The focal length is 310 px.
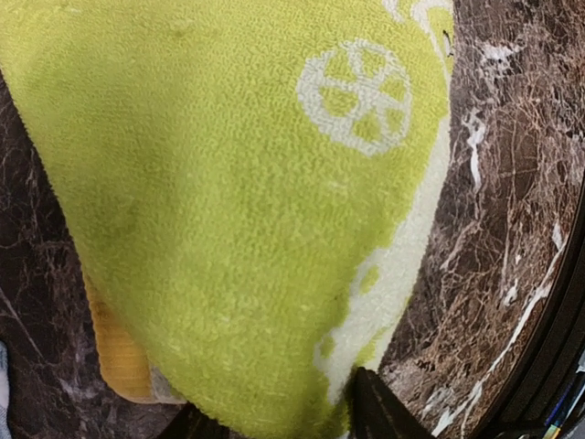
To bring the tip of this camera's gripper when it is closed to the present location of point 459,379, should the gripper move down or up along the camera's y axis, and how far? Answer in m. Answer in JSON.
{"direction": "down", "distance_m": 0.021}

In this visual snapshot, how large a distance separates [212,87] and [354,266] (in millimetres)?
55

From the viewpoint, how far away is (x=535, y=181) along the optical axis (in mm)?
111

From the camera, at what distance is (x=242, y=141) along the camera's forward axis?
0.227 ft

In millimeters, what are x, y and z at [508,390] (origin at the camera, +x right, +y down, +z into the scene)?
(125, 95, 126)

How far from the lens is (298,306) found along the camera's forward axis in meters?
0.070

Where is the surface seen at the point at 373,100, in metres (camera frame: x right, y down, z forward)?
(0.021, -0.028, 0.069)

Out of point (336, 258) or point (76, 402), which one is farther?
point (76, 402)

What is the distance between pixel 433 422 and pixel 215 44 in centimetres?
18.1

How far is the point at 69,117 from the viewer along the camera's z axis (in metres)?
0.073

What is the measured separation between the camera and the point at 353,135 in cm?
6.8

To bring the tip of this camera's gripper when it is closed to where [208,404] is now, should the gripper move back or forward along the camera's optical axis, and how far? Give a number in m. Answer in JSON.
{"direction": "back", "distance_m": 0.027}

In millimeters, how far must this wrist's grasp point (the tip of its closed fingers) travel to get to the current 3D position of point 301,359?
30

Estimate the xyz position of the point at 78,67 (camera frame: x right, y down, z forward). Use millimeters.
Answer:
(-63, -46, 73)

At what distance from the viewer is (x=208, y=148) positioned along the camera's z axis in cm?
7.0

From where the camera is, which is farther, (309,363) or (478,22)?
(478,22)

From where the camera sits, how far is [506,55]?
0.335 ft

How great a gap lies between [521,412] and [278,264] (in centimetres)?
19.7

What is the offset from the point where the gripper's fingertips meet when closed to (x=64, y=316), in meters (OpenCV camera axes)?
(-0.090, -0.016, 0.007)

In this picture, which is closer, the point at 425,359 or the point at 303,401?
the point at 303,401

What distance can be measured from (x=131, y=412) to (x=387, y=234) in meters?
0.126

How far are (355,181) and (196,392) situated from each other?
0.206 feet

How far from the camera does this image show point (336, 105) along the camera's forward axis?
6.8 centimetres

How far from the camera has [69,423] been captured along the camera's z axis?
0.106m

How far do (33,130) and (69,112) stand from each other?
0.017 meters
